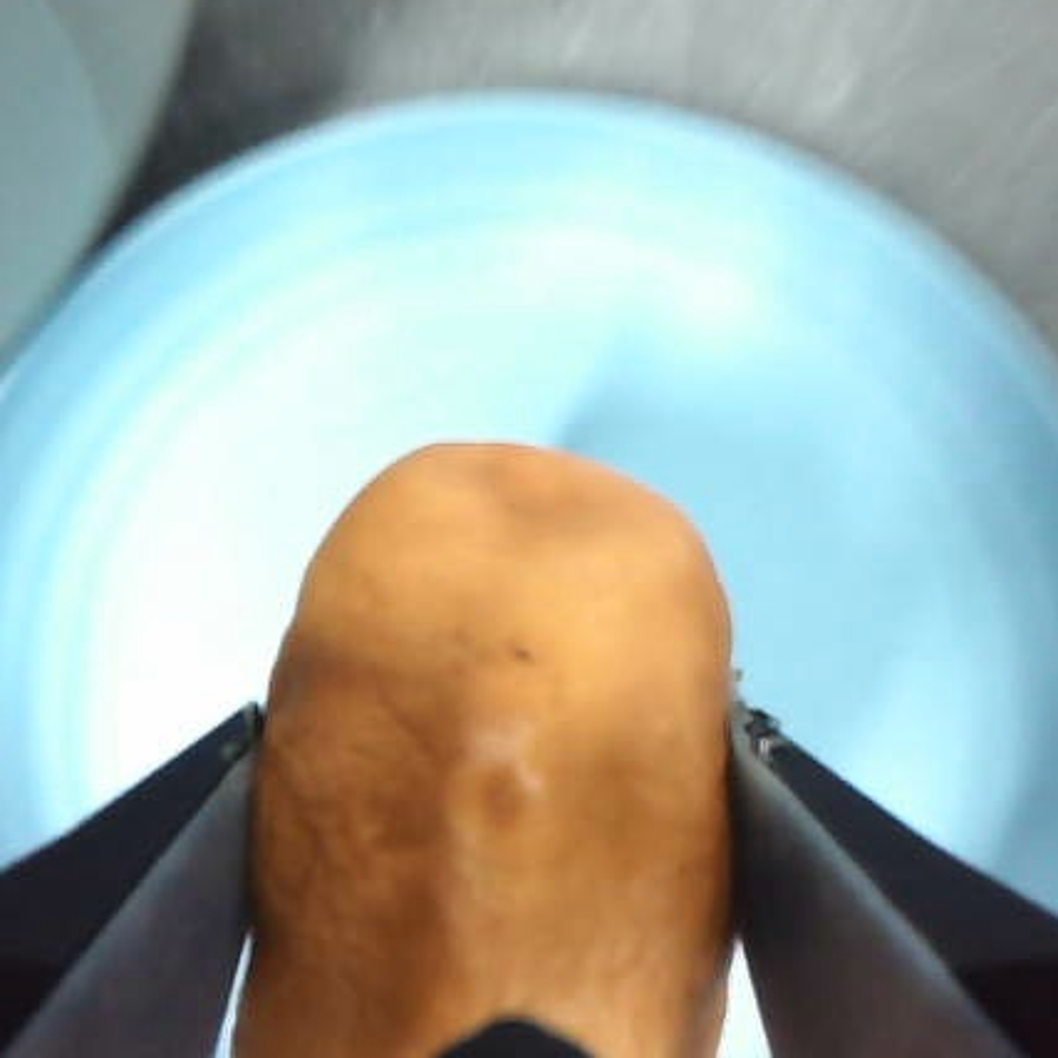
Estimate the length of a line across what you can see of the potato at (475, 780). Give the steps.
Physical span: about 4.7 cm
Edge pixels: (256, 780), (724, 780)
Span in pixels = 724 - 256 = 468 px
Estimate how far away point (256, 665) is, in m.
0.198
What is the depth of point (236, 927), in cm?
11.4
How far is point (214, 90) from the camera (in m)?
0.213
